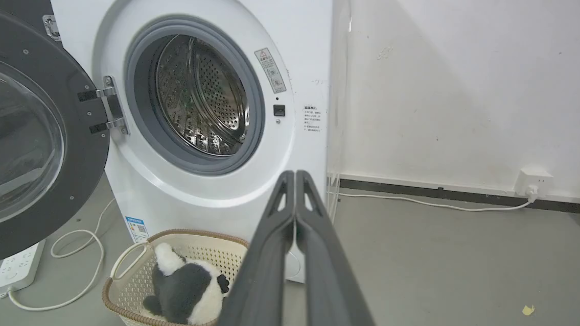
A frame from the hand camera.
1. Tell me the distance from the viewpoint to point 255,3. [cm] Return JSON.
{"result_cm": 39.9}
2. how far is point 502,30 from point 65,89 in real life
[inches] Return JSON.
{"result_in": 45.1}
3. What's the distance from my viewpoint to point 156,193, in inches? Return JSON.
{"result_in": 25.9}
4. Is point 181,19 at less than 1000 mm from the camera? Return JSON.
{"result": true}
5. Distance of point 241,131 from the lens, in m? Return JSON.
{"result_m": 0.947}
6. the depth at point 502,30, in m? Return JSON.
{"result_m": 0.728}
